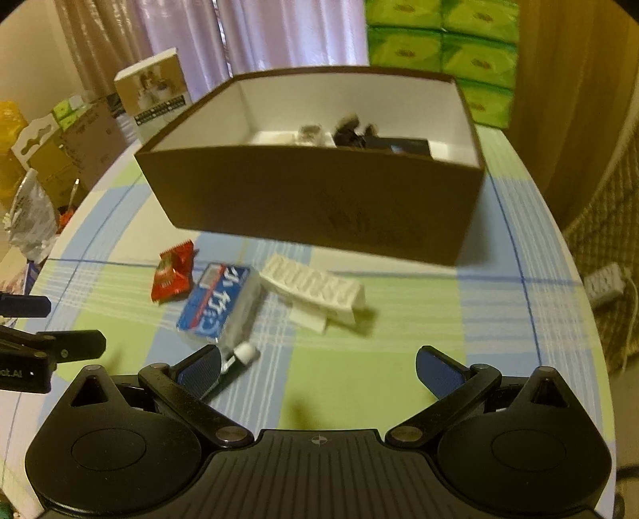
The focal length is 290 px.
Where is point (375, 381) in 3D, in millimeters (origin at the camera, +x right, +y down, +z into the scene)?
(45, 83, 223)

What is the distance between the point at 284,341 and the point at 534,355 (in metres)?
0.228

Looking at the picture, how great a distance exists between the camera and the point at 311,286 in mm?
235

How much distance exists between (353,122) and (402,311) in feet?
0.886

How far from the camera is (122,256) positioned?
34.6cm

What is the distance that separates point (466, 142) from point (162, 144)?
339mm

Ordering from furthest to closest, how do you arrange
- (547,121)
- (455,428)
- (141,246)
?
(547,121)
(141,246)
(455,428)

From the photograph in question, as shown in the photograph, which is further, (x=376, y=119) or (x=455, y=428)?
(x=376, y=119)

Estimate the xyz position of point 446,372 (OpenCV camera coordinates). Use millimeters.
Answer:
(50, 37, 105)

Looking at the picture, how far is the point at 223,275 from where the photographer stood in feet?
0.883

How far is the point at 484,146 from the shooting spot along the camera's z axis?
15.56 inches

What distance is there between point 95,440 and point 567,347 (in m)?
0.330

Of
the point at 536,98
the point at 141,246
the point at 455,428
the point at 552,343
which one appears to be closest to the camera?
the point at 455,428

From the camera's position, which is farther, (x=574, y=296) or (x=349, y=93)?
(x=349, y=93)

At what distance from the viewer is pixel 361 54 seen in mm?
1070

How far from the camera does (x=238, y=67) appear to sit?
1.145m

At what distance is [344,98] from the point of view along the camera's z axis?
0.389 m

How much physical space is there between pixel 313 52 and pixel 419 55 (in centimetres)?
99.9

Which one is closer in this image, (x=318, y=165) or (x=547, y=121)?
(x=318, y=165)

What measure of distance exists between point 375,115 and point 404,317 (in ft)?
1.031

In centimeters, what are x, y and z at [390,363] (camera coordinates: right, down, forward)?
(5.8, 7.1, 23.0)

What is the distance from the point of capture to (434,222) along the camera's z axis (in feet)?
0.771

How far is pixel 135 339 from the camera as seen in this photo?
0.881 feet
